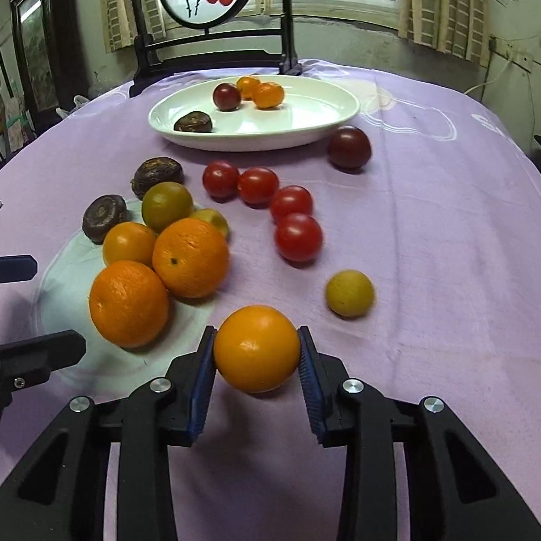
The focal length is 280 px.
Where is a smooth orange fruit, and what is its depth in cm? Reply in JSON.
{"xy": [257, 348], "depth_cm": 9.8}
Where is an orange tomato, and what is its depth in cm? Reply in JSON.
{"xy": [267, 95], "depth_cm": 30.4}
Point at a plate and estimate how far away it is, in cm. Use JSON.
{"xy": [317, 106], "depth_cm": 32.0}
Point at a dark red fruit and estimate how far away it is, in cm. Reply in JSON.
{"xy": [349, 146], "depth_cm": 21.5}
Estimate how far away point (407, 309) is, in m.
0.142
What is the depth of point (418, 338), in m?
0.129
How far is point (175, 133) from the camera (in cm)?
22.8
